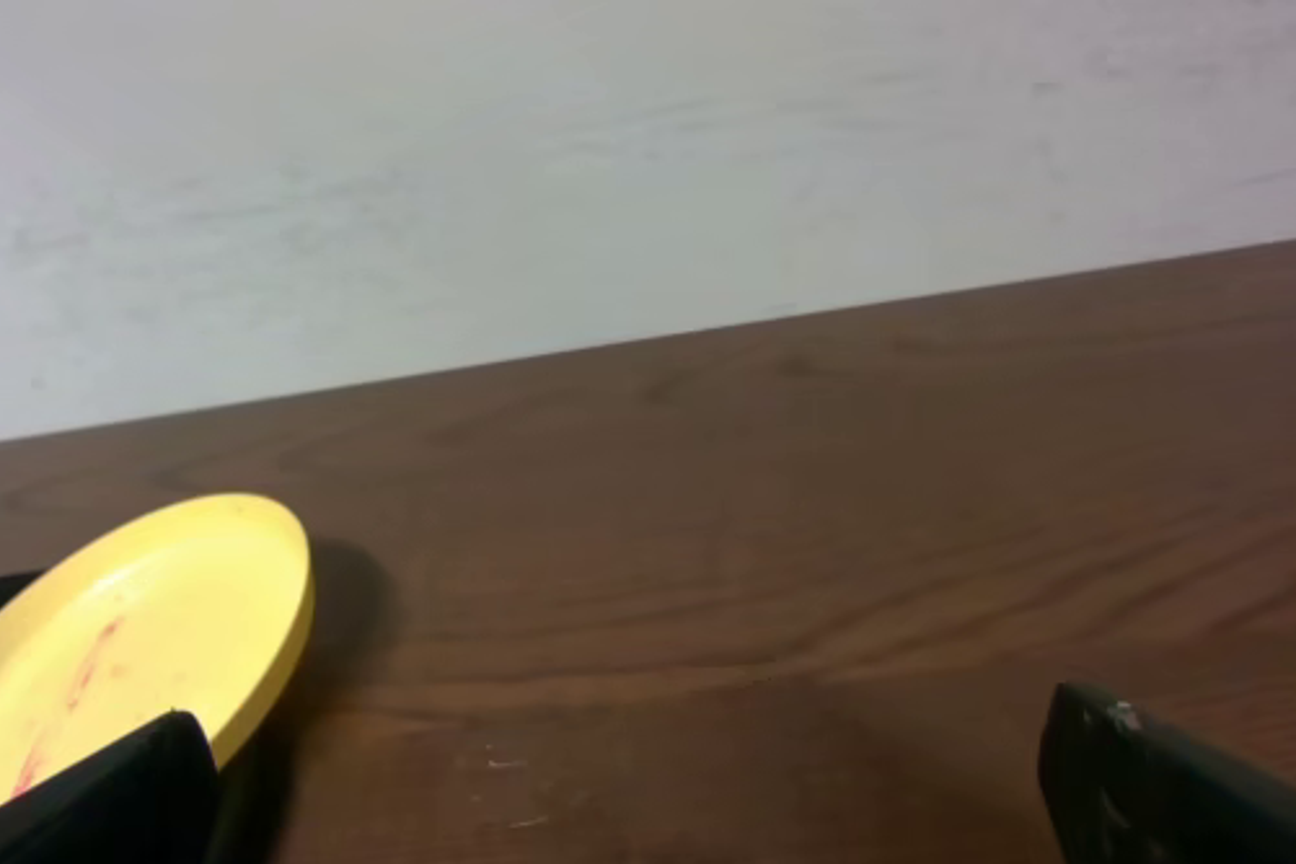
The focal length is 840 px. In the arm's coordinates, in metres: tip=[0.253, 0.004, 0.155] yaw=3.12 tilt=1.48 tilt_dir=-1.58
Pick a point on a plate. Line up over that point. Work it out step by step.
Plate: pixel (159, 624)
Where the gripper would land: below the image
Gap right in the image ≈ -0.227 m
Gap up in the image ≈ 0.221 m
Image right, in the arm's axes = (cos(yaw), sin(yaw)) = (cos(3.12), sin(3.12)) = (-1.000, 0.022)
Image up, in the arm's axes = (-sin(yaw), cos(yaw)) = (-0.022, -1.000)
Move = gap right * image right + gap up * image up = -0.227 * (-1.000, 0.022) + 0.221 * (-0.022, -1.000) = (0.222, -0.226) m
Target = tip + move = (0.253, 0.004) + (0.222, -0.226) = (0.475, -0.222) m
Length of the move = sqrt(0.222^2 + (-0.226)^2) = 0.317 m
Lined up before moving (within 0.02 m)? 0.317 >= 0.02, so no
